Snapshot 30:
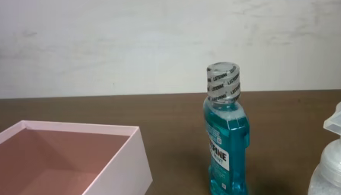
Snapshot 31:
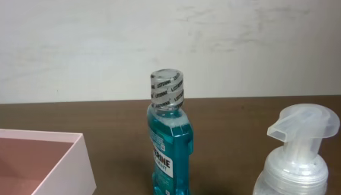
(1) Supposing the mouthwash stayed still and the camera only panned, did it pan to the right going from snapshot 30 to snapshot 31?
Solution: yes
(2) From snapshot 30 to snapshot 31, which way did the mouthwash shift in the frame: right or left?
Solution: left
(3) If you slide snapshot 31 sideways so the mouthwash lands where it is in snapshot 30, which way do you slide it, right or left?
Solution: right
